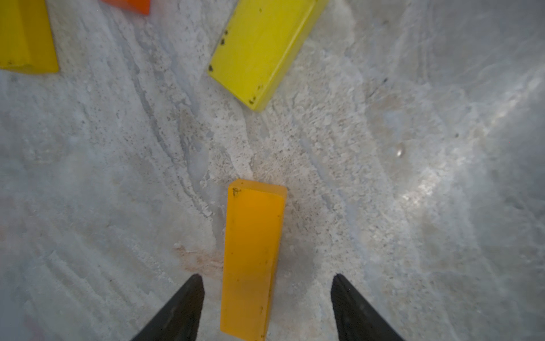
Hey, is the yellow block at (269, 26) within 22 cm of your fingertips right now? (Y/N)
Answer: Y
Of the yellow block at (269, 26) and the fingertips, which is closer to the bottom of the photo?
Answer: the fingertips
